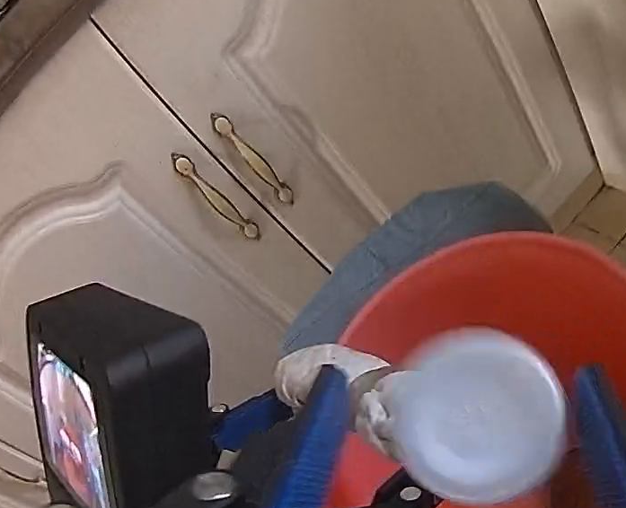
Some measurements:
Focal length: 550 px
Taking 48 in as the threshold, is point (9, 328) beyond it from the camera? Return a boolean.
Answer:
False
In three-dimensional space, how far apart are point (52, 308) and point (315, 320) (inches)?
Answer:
11.4 in.
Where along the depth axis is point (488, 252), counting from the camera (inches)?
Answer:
12.8 in.
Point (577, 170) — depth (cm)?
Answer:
77.6 cm.
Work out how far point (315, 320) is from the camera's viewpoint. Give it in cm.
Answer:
43.1 cm.
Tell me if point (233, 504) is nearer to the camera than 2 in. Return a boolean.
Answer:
False
